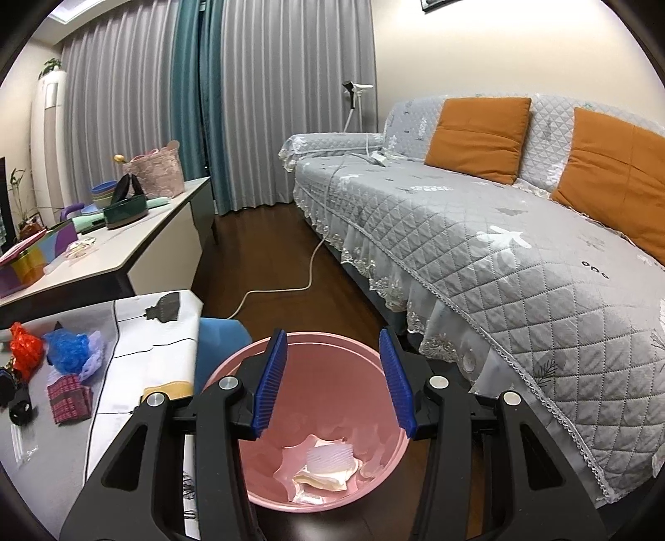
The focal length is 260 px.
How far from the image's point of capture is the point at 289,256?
4.063 ft

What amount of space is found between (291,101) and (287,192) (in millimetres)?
818

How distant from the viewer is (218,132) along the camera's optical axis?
5.545 ft

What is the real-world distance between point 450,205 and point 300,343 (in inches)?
14.18

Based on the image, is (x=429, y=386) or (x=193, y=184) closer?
(x=429, y=386)

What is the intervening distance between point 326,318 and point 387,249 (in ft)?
1.129

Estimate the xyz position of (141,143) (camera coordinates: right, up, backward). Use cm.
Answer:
(-159.3, 107.7, -147.5)

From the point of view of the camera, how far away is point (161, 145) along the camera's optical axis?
1553mm

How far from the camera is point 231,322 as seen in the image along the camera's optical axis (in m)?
0.459

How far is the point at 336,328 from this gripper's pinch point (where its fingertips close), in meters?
0.663

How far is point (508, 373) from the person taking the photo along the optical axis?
284mm

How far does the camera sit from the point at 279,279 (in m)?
1.046

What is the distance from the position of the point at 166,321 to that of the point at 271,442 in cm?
29.0

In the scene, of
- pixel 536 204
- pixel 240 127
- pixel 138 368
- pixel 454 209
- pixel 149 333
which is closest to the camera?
pixel 138 368

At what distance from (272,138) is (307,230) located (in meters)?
0.989

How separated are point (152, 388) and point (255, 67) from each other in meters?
2.291

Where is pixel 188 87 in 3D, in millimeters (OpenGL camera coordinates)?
(-1153, 1485, -1388)

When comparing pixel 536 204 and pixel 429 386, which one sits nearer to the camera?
pixel 429 386

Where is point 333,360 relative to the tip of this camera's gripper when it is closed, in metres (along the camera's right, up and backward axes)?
(0.001, -0.091, -0.231)

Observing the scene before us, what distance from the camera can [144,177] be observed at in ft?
2.192

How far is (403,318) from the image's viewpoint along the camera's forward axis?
621 millimetres

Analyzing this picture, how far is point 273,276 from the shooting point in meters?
1.071

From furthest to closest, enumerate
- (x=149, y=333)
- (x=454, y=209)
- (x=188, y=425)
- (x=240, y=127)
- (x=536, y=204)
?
(x=240, y=127)
(x=536, y=204)
(x=454, y=209)
(x=149, y=333)
(x=188, y=425)

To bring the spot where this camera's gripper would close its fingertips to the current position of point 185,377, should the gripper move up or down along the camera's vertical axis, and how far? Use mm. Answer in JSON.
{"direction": "down", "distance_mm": 75}

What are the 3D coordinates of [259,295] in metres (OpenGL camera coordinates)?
(-0.280, -0.084, -0.955)

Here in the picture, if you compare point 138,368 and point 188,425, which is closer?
point 188,425

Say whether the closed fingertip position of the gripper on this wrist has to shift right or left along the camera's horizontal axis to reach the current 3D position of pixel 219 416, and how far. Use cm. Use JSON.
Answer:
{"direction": "left", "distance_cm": 3.3}
